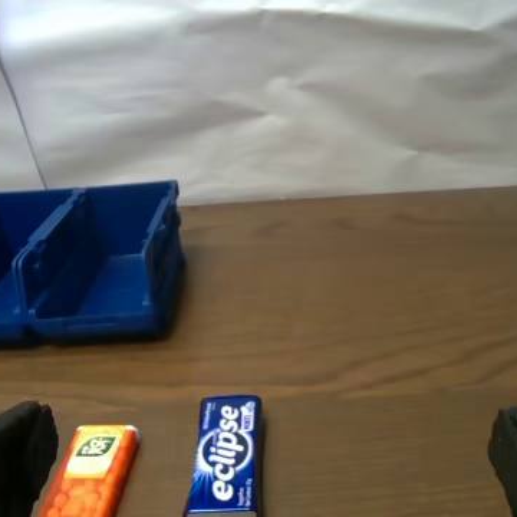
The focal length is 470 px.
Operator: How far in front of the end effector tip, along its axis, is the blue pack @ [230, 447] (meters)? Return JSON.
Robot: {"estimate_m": 0.11}
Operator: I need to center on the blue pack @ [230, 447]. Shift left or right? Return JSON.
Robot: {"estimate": "left"}
